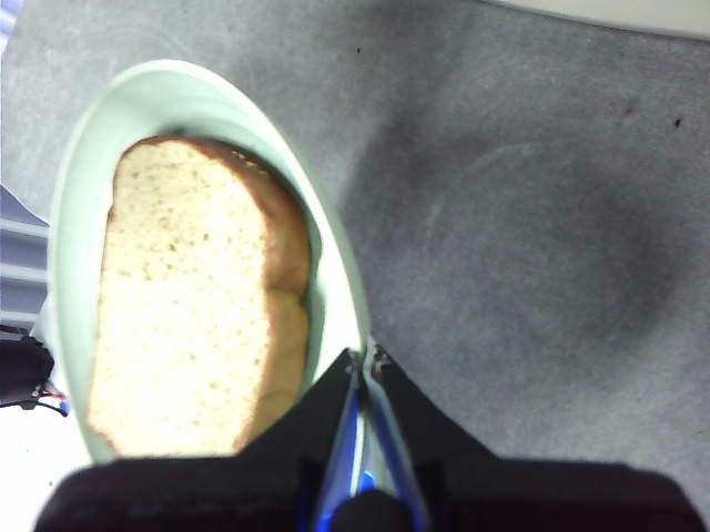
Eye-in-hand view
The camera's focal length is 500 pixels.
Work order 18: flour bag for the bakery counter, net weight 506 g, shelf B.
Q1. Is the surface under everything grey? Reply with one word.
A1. Yes

Q2. Of the bread @ x=183, y=300 and the plate @ x=67, y=222, which lies nearer to the camera? Tell me briefly.
A2. the bread

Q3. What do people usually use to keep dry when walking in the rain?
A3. An umbrella or a raincoat

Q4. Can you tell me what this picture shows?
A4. A dark gripper is at the rim of a pale green dish with bread in it, above a grey surface.

Q5. In terms of distance to the camera, which is greater: the spot at pixel x=38, y=108 or the spot at pixel x=140, y=37? Tell me briefly.
A5. I think the spot at pixel x=38, y=108.

Q6. Which object has the greater depth, the spot at pixel x=28, y=145 or the spot at pixel x=575, y=296? Tell me briefly.
A6. Probably the spot at pixel x=28, y=145.

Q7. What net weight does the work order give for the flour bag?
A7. The flour bag's net weight is 506 g.

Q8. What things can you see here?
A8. I can see a piece of bread, a pale green dish, a dark gripper, a grey surface and part of a white object at the top edge.

